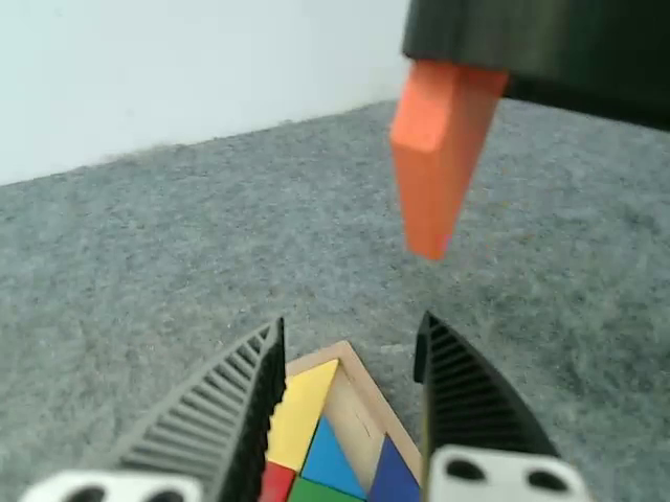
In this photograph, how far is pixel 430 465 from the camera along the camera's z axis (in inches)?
3.05

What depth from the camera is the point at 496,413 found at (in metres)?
0.088

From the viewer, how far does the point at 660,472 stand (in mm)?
256

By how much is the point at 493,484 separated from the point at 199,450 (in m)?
0.047

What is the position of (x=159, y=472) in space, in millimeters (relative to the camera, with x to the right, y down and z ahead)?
(-26, 35, 75)

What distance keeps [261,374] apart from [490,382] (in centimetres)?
4.7

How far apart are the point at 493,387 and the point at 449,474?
24 mm

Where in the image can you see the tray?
(360, 404)

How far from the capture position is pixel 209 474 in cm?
7.6

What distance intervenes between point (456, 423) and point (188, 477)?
1.82 inches

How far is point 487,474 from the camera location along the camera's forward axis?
7.5cm

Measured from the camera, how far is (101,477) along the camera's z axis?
0.071 m

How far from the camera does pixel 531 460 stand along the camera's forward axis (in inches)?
3.03

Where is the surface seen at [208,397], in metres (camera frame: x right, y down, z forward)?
(-0.023, 0.029, 0.093)

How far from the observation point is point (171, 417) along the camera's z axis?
87 millimetres
